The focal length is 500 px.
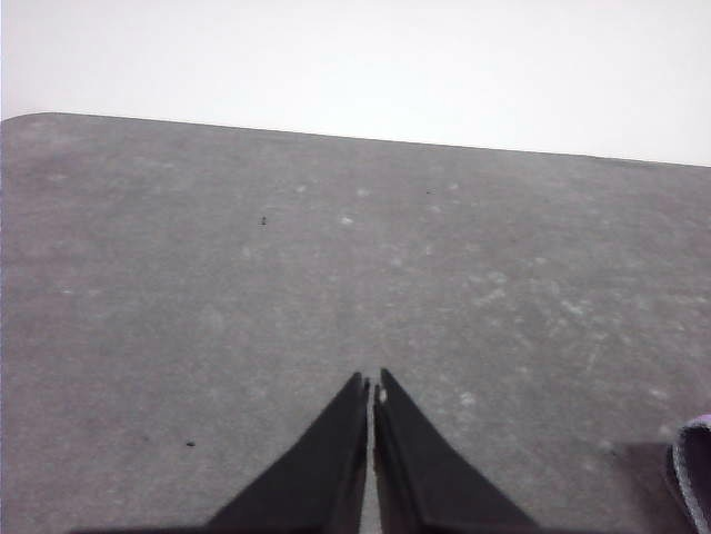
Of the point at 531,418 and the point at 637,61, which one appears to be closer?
the point at 531,418

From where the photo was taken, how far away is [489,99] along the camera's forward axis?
2.251 feet

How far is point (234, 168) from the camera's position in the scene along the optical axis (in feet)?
1.870

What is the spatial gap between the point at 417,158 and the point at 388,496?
602 millimetres

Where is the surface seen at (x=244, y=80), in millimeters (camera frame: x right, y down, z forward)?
(-162, -241, 658)

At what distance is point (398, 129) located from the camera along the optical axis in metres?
0.702

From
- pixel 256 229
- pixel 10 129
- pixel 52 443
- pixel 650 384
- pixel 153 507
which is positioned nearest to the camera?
pixel 153 507

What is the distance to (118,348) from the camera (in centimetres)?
30.3

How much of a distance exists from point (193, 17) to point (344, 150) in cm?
24.0

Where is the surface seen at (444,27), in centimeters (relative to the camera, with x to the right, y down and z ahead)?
(9.4, -29.9, 63.6)

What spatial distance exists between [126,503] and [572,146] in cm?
70.0

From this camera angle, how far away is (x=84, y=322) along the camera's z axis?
0.320m

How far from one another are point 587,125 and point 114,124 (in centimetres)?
63.7

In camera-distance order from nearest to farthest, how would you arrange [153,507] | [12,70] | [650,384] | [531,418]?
[153,507], [531,418], [650,384], [12,70]

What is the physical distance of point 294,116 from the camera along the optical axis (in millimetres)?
686

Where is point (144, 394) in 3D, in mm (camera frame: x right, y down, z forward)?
(-122, 70, 276)

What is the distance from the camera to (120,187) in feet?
1.619

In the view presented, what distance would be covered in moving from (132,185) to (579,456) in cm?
45.4

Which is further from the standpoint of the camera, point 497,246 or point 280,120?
point 280,120

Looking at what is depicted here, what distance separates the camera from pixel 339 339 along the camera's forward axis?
331 mm

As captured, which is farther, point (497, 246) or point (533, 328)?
point (497, 246)

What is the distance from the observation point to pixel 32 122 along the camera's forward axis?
62.8 centimetres

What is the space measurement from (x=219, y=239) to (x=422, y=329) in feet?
0.634
